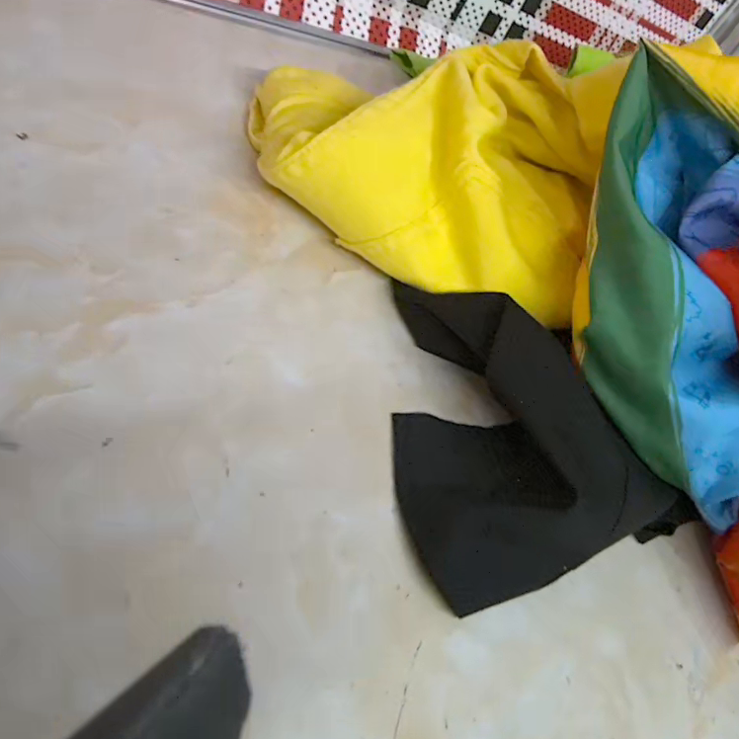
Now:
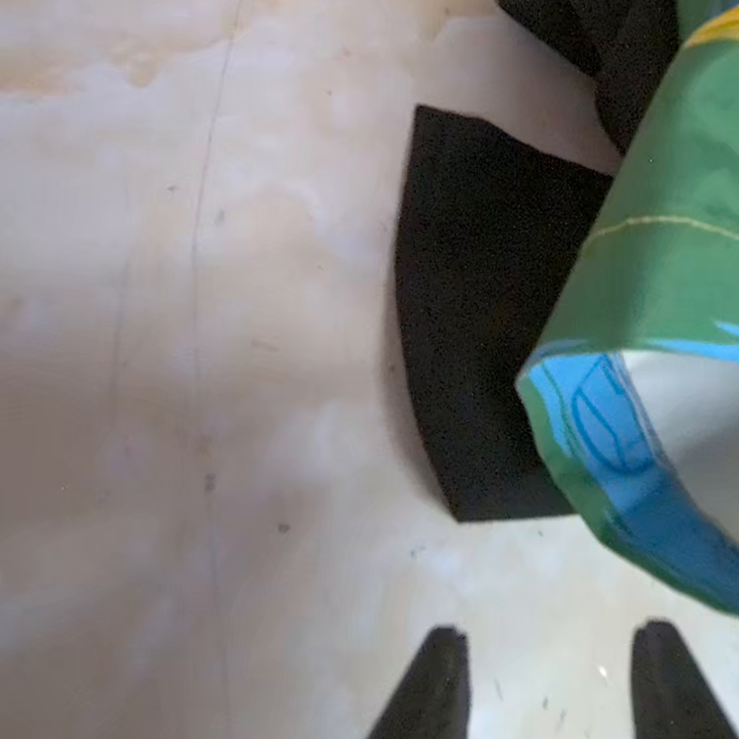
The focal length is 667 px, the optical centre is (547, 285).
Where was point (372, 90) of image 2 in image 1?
[351, 385]
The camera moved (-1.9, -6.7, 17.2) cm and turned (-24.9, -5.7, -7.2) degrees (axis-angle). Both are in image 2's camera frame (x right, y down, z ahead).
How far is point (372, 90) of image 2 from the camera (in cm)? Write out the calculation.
In image 1: (351, 385)
Lens distortion: small, but non-square pixels can throw off triangulation
Depth ≈ 16.6 cm
